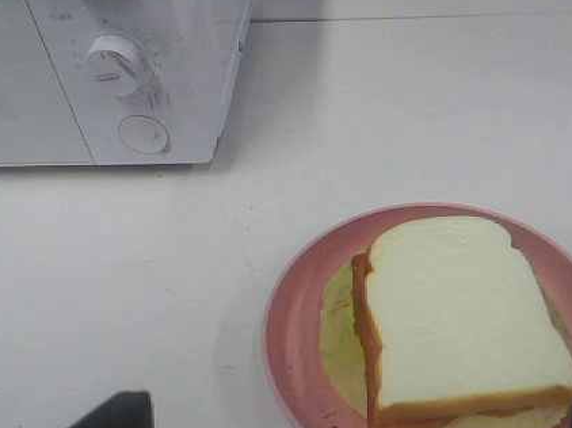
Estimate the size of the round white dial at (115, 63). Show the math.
Actual size ≈ 3.9 cm
Opposite edges: (90, 81), (138, 49)
Size in pixels = √((138 − 90)² + (81 − 49)²) = 58 px
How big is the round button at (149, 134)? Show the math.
Actual size ≈ 3.6 cm
Opposite edges: (119, 134), (167, 134)
Size in pixels = 167 − 119 = 48 px
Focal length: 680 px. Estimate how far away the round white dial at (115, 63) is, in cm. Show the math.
Depth = focal length × actual size / size in pixels = 680 × 3.9 / 58 = 45.7 cm
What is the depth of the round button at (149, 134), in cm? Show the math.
Depth = focal length × actual size / size in pixels = 680 × 3.6 / 48 = 51.0 cm
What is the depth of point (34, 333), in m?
0.446
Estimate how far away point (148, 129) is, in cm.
50.4
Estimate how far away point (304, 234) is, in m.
0.496
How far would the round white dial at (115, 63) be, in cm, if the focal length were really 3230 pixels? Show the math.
Depth = focal length × actual size / size in pixels = 3230 × 3.9 / 58 = 217.2 cm
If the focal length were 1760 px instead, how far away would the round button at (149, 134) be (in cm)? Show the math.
Depth = focal length × actual size / size in pixels = 1760 × 3.6 / 48 = 132.0 cm
